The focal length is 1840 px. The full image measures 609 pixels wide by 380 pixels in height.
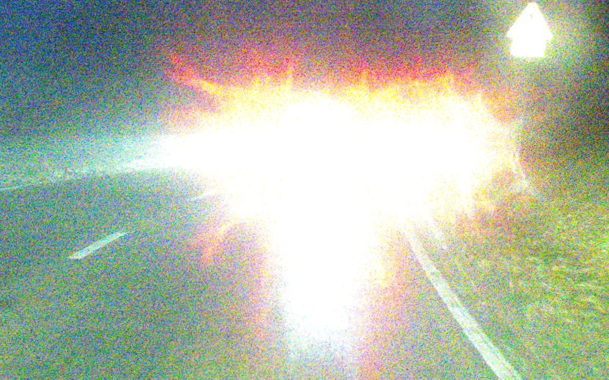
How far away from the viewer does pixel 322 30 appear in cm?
2572

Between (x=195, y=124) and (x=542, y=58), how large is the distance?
10.7m

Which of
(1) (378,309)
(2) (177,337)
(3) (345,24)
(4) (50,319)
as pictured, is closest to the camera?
(2) (177,337)

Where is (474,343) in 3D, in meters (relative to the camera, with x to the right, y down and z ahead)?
(1.12, 1.01, 12.26)

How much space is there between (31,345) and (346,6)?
585 inches

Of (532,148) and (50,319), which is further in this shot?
(532,148)

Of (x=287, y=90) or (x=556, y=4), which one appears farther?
(x=556, y=4)

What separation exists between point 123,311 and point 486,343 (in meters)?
2.74

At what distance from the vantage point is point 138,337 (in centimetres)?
1208

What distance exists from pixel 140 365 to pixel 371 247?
15.1m

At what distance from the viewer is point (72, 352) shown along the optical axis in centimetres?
1129

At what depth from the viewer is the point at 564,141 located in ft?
113

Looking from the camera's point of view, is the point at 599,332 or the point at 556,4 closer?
the point at 599,332

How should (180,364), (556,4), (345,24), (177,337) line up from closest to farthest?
1. (180,364)
2. (177,337)
3. (345,24)
4. (556,4)

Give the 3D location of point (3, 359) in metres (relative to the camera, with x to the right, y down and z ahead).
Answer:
(-1.79, 1.00, 10.93)

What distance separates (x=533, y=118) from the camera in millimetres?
34567

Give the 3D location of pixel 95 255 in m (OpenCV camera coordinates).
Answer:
(-2.11, 0.66, 18.62)

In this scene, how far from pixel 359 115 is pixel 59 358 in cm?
1505

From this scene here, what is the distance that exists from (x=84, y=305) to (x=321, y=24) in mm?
12728

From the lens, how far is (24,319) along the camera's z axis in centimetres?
1298

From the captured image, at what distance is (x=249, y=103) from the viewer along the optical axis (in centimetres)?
2581

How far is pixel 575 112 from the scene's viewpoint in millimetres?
34443

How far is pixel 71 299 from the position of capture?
14.1 meters
